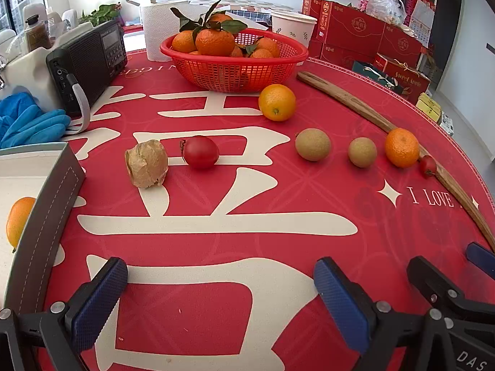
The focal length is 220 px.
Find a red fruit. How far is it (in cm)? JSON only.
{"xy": [200, 151], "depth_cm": 13.9}
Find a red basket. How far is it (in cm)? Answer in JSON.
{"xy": [214, 73], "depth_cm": 18.3}
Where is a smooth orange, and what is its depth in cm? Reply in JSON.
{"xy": [402, 145], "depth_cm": 13.9}
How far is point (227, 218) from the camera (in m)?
0.129
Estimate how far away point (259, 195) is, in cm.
13.9
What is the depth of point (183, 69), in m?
0.198
